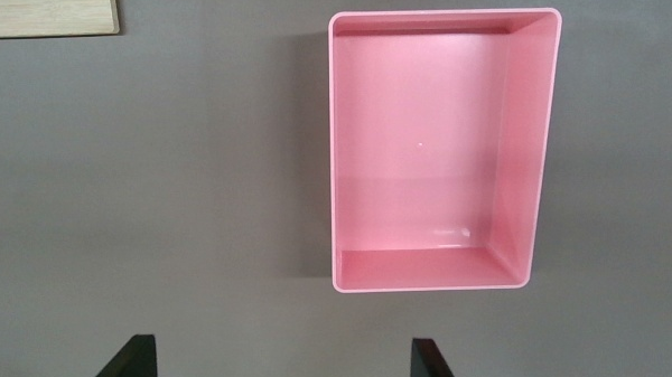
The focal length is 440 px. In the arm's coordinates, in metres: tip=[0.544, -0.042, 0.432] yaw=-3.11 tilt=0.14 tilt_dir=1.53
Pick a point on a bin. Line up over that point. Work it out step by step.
Bin: pixel (526, 141)
Going straight down, the gripper lands at: (307, 151)
Error right in the image ≈ 0.261 m
Error up in the image ≈ 0.020 m
Image right, in the arm's axes = (cos(yaw), sin(yaw)) = (cos(-3.11), sin(-3.11)) = (-1.000, -0.032)
Image up, in the arm's axes = (-sin(yaw), cos(yaw)) = (0.032, -1.000)
Move = error right · image right + error up · image up = 0.261 · (-1.000, -0.032) + 0.020 · (0.032, -1.000) = (-0.260, -0.028) m
New position = tip + move = (0.544, -0.042) + (-0.260, -0.028) = (0.284, -0.070) m
Distance to move = √((-0.260)² + (-0.028)²) = 0.262 m
Already lined up (within 0.02 m)? 0.262 ≥ 0.02, so no
